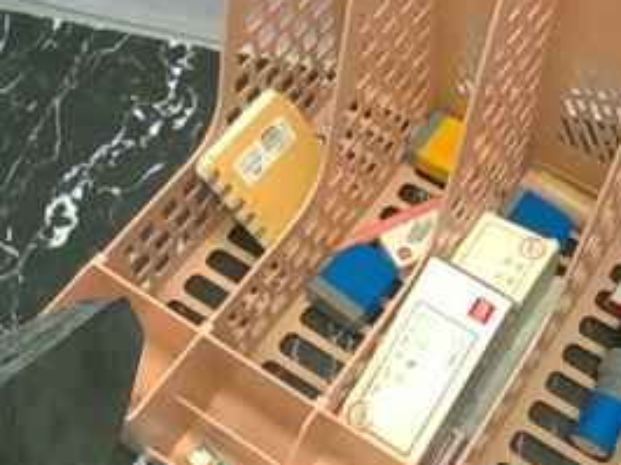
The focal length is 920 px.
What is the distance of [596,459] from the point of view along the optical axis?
0.55 m

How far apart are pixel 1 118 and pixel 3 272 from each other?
137mm

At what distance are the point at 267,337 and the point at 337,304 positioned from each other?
0.05 metres

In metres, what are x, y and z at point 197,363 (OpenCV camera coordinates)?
(-0.062, 0.074, 0.537)

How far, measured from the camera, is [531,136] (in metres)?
0.61

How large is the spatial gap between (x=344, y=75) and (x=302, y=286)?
6.57 inches

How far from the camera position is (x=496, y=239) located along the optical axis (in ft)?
1.92

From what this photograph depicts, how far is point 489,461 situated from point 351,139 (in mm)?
215

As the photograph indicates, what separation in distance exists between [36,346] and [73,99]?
0.64 meters

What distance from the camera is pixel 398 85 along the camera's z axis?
0.59 metres

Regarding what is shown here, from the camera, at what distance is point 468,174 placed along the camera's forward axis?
52.5 cm

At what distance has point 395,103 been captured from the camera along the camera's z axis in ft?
1.97

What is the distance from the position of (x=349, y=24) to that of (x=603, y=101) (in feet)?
0.60

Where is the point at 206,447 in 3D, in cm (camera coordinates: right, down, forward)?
(-6.1, 12.9, 56.9)

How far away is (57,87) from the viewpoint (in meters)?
0.74

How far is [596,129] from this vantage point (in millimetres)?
583

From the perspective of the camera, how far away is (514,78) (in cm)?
50.8

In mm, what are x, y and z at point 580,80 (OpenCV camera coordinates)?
(169, -95, 558)
